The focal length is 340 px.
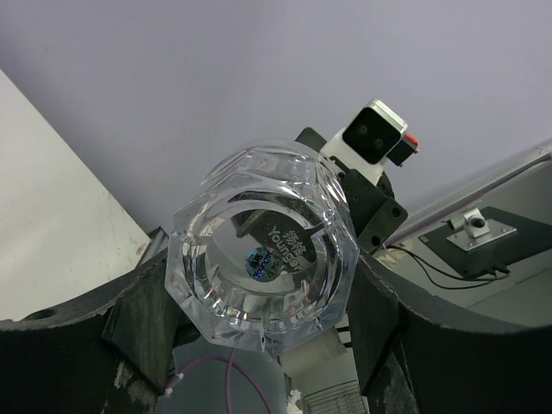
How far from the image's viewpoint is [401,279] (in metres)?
0.099

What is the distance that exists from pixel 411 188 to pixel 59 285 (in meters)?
0.681

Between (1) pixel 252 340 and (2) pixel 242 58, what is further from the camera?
(2) pixel 242 58

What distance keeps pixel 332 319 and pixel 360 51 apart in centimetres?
62.6

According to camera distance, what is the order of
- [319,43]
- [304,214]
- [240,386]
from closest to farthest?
[304,214], [319,43], [240,386]

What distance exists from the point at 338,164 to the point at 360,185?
27mm

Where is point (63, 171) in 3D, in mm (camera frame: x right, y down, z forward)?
(-380, -67, 579)

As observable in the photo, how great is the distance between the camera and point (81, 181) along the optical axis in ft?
1.993

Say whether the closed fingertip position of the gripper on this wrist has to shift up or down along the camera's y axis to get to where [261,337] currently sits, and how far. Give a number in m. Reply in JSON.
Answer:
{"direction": "down", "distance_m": 0.021}

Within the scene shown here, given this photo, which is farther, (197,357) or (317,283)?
(197,357)

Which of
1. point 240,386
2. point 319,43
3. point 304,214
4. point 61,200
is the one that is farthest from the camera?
point 240,386

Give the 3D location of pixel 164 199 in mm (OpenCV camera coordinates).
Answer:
(-257, -22, 737)

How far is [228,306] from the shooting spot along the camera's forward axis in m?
0.120

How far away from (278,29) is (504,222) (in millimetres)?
629

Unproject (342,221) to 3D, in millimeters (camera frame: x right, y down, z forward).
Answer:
(21, 4, 113)

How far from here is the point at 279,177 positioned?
11.3 centimetres

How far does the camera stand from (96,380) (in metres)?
0.070

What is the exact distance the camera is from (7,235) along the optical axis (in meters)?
0.425

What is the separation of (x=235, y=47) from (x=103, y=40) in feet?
0.777

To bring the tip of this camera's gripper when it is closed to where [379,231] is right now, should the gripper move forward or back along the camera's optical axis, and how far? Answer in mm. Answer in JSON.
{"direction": "forward", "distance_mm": 115}

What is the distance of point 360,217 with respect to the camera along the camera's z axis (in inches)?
10.73

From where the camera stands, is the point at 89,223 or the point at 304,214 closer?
the point at 304,214

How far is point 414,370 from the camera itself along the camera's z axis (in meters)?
0.065

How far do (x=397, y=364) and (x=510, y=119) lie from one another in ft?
2.619

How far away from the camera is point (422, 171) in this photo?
2.405 feet

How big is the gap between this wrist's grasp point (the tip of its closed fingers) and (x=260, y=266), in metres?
0.030

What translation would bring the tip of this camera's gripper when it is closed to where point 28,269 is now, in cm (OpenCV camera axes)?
(-31.7, 5.2, 27.8)
